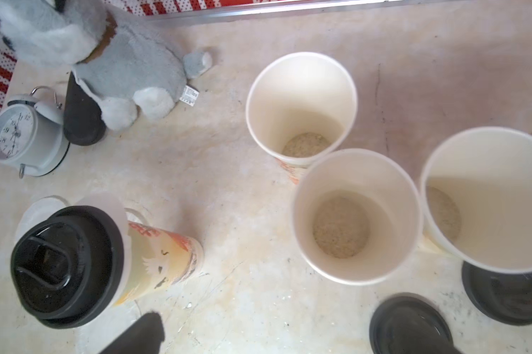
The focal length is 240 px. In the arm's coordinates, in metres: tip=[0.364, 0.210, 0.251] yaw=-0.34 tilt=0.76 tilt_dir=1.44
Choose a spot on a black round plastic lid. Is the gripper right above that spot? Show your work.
Black round plastic lid: at (515, 299)
Spot straight below the gripper: (310, 288)
Offset right in the image ~ 0.225 m
Offset up in the image ~ -0.005 m
Image right, in the arm's axes = (cos(yaw), sin(yaw)) = (cos(-0.34), sin(-0.34)) = (0.943, -0.333)
Image up, in the arm's axes = (-sin(yaw), cos(yaw)) = (0.333, 0.943)
Move = offset right * image right + offset up * image up = 0.225 * (0.943, -0.333) + (-0.005) * (0.333, 0.943) = (0.211, -0.080) m
Goal = tip + move = (0.364, 0.210) + (0.211, -0.080) = (0.575, 0.130) m
Distance to move = sqrt(0.211**2 + (-0.080)**2) = 0.226 m
Lined up (within 0.02 m)? 0.226 >= 0.02, so no
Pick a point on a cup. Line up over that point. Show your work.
Cup: at (304, 93)
Spot straight below the gripper: (310, 288)
Offset right in the image ~ 0.008 m, after correcting for the viewing angle (in raw pixels, the point is left of the landing spot)
Offset up in the image ~ 0.175 m
Image right, in the arm's axes = (cos(yaw), sin(yaw)) = (cos(-0.34), sin(-0.34)) = (0.943, -0.333)
Image up, in the arm's axes = (-sin(yaw), cos(yaw)) = (0.333, 0.943)
Move = offset right * image right + offset up * image up = 0.008 * (0.943, -0.333) + 0.175 * (0.333, 0.943) = (0.066, 0.162) m
Goal = tip + move = (0.364, 0.210) + (0.066, 0.162) = (0.430, 0.372) m
Distance to move = sqrt(0.066**2 + 0.162**2) = 0.175 m
Already lined up (within 0.02 m)? 0.175 >= 0.02, so no
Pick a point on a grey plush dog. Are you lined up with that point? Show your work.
Grey plush dog: at (59, 26)
Spot straight below the gripper: (310, 288)
Offset right in the image ~ -0.259 m
Offset up in the image ~ 0.264 m
Image right, in the arm's axes = (cos(yaw), sin(yaw)) = (cos(-0.34), sin(-0.34)) = (0.943, -0.333)
Image up, in the arm's axes = (-sin(yaw), cos(yaw)) = (0.333, 0.943)
Move = offset right * image right + offset up * image up = -0.259 * (0.943, -0.333) + 0.264 * (0.333, 0.943) = (-0.156, 0.335) m
Goal = tip + move = (0.364, 0.210) + (-0.156, 0.335) = (0.208, 0.545) m
Distance to move = sqrt((-0.156)**2 + 0.335**2) = 0.370 m
Lined up (within 0.02 m)? 0.370 >= 0.02, so no
